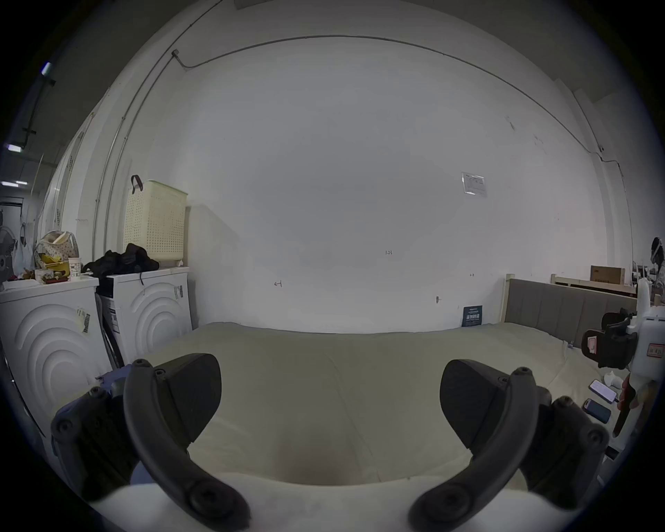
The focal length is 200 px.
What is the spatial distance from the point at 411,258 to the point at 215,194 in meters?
1.333

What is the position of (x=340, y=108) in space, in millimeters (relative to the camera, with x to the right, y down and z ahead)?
(57, -1091, 1062)

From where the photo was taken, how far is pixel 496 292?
1.080 m

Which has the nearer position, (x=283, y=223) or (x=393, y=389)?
(x=393, y=389)

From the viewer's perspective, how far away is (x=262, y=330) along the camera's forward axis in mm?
1062

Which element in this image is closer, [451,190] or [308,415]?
[308,415]

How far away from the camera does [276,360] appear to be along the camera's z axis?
0.721 m

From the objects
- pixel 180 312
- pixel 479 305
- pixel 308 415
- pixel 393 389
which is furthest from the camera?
pixel 479 305

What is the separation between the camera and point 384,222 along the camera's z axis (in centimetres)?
109.3

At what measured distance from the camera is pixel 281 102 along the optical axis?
3.520 feet

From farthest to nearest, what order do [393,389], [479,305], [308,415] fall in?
[479,305] > [393,389] > [308,415]

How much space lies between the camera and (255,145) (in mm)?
1096

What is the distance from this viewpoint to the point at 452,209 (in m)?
1.073

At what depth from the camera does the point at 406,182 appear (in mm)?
1074

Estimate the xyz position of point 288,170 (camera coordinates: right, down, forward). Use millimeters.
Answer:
(-273, -591, 1097)

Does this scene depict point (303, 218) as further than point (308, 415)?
Yes

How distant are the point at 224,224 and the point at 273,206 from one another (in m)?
0.359

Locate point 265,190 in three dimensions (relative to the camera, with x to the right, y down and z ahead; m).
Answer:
(-0.417, -0.470, 1.108)

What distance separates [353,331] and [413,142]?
1280 millimetres

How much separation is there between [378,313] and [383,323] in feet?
0.246

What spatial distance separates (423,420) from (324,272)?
880 millimetres

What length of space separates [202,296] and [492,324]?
6.669 feet

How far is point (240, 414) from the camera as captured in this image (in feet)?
1.261
